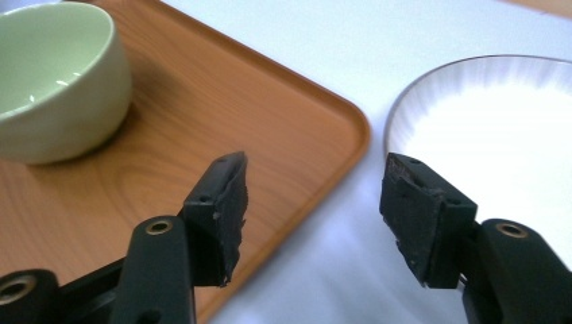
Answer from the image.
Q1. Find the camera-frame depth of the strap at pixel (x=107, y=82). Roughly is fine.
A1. not found

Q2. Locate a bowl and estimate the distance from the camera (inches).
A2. (x=53, y=81), 10 inches

